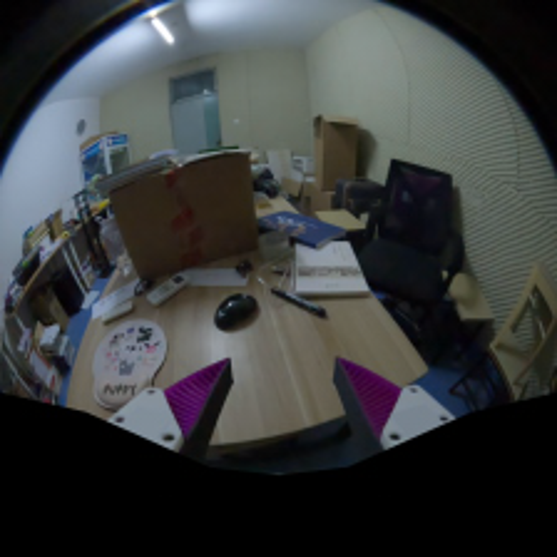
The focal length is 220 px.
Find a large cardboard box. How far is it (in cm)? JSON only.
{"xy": [195, 212], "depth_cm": 56.1}
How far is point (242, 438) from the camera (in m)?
0.256
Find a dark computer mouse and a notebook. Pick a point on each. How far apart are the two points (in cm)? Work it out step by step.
Dark computer mouse: pixel (237, 309), depth ≈ 45.2 cm
Notebook: pixel (334, 269), depth ≈ 56.1 cm
Offset across the image ≈ 25.0 cm
Depth offset = 56.1 − 45.2 = 10.9 cm
Total distance = √(offset across the image² + depth offset²) = √(25.0² + 10.9²) = 27.3 cm
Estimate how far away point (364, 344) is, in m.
0.382
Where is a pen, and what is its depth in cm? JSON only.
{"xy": [292, 299], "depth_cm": 49.1}
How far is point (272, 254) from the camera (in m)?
0.647
